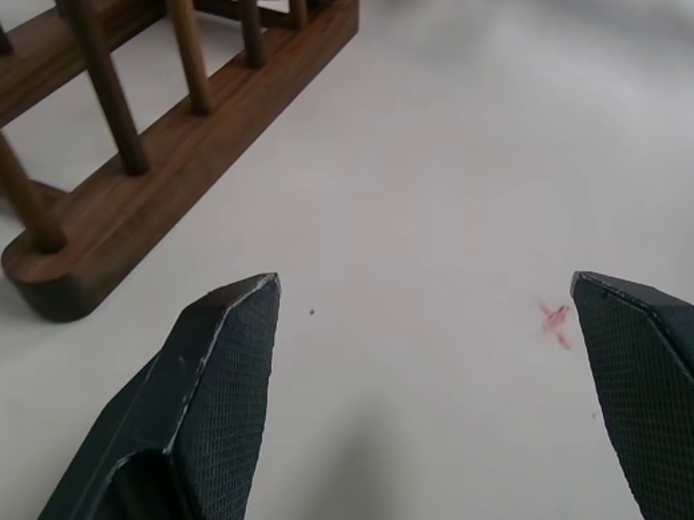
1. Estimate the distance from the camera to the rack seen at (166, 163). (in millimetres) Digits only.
182
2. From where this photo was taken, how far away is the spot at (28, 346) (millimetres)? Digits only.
155
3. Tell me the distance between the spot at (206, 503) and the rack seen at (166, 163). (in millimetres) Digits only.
139
